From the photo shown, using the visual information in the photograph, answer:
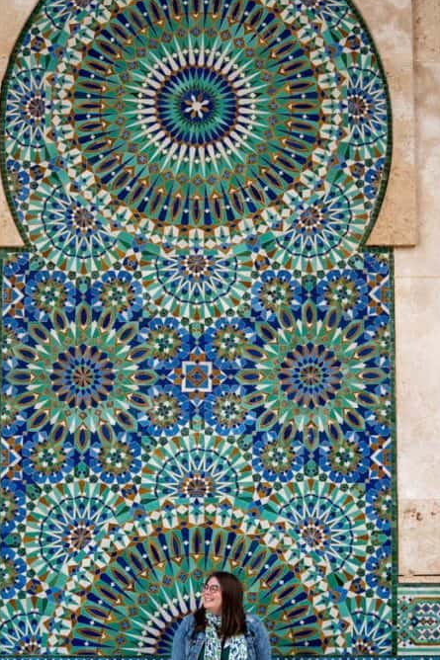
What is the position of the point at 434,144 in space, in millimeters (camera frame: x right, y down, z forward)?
(830, -716, 4382)

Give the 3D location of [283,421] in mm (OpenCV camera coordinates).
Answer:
(240, 347, 4225)

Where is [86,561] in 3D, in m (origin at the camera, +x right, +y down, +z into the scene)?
(-0.50, 0.87, 4.14)

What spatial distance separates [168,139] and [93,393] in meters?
1.03

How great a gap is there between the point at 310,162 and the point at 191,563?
63.1 inches

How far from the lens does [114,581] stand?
13.5 ft

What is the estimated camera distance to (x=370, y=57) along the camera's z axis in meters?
4.41

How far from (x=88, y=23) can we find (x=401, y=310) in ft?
5.43

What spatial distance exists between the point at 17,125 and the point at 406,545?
2189mm

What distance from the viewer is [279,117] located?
4.39 meters

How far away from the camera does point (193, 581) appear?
4137 mm

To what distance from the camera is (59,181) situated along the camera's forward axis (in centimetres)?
433

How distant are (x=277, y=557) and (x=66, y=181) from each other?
1.65 meters

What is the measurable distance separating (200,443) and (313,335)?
0.60m

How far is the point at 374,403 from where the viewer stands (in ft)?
13.9

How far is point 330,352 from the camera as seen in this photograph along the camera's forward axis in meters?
4.26

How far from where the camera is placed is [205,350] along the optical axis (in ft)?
13.9

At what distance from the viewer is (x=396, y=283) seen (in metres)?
4.29
